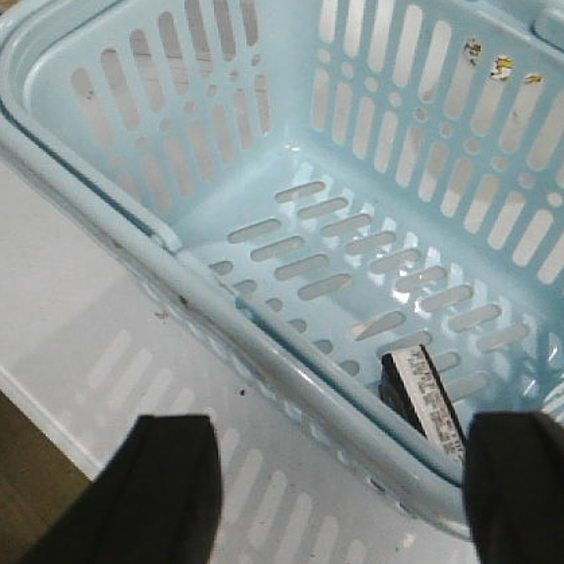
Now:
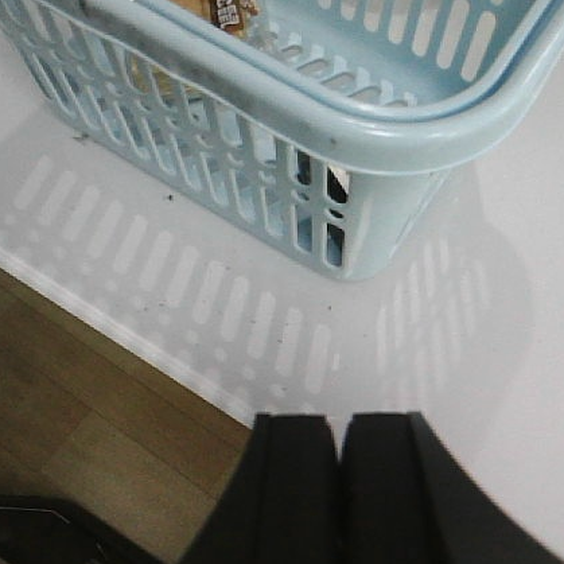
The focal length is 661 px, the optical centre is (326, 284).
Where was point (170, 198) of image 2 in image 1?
[242, 393]
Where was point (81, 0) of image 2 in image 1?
[183, 299]
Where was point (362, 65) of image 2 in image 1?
[457, 262]
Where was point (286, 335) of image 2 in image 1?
out of view
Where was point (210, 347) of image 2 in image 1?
out of view
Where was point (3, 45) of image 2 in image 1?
hidden
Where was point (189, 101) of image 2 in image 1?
hidden
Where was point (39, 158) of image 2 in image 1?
[118, 331]
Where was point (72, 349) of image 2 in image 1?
hidden
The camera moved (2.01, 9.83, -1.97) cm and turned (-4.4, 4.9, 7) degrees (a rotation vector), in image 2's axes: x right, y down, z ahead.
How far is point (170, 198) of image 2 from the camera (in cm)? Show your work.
Same point in image 1: (242, 393)
Lens distortion: small
Corrected for the turn = (242, 393) rotated by (4.4, -4.9, -7) degrees = (196, 356)
Disparity in y = 356 − 198 = 158 px
Pixels from centre = 356 − 284 = 72 px
Depth = (focal length × move down − pixels from centre × move ahead) / disparity = (661 × 9.83 − 72 × (-1.97)) / 158 = (6497.63 − (-141.84)) / 158 = 6639.47 / 158 = 42.0 cm
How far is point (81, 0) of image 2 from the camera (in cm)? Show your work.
Same point in image 1: (183, 299)
Lens distortion: small
Corrected for the turn = (183, 299) rotated by (4.4, -4.9, -7) degrees = (122, 269)
Disparity in y = 269 − 0 = 269 px
Pixels from centre = 269 − 284 = -15 px
Depth = (focal length × move down − pixels from centre × move ahead) / disparity = (661 × 9.83 − (-15) × (-1.97)) / 269 = (6497.63 − 29.55) / 269 = 6468.08 / 269 = 24.0 cm
